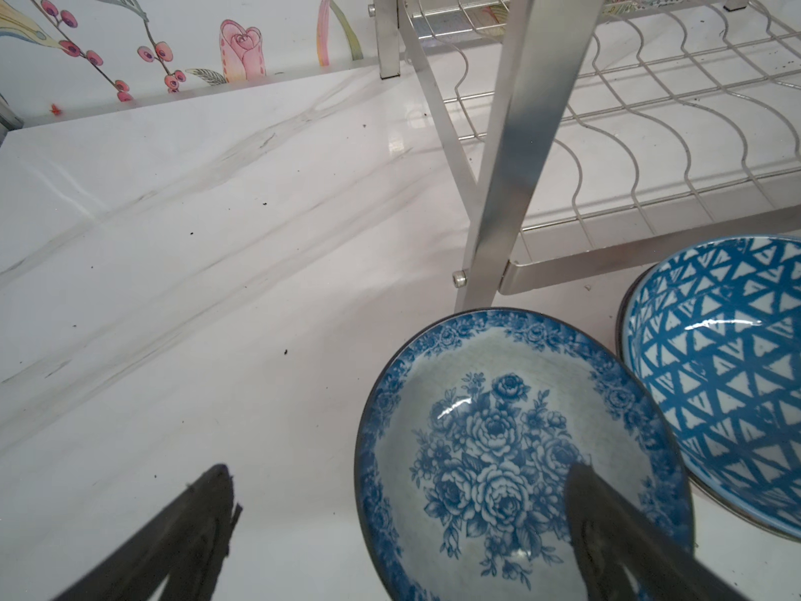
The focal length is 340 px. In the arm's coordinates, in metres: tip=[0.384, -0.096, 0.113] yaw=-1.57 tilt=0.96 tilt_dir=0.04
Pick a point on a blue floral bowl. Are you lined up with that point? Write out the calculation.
Blue floral bowl: pixel (502, 397)
Spot straight below the gripper: (406, 487)
Error right in the image ~ 0.052 m
Error up in the image ~ 0.039 m
Image right, in the arm's axes = (cos(yaw), sin(yaw)) = (cos(-1.57), sin(-1.57)) = (0.001, -1.000)
Image up, in the arm's axes = (-sin(yaw), cos(yaw)) = (1.000, 0.001)
Move = error right * image right + error up * image up = 0.052 * (0.001, -1.000) + 0.039 * (1.000, 0.001) = (0.039, -0.052) m
Target = tip + move = (0.384, -0.096) + (0.039, -0.052) = (0.423, -0.148) m
Length of the move = sqrt(0.039**2 + (-0.052)**2) = 0.065 m
Lined up (within 0.02 m)? 0.065 >= 0.02, so no
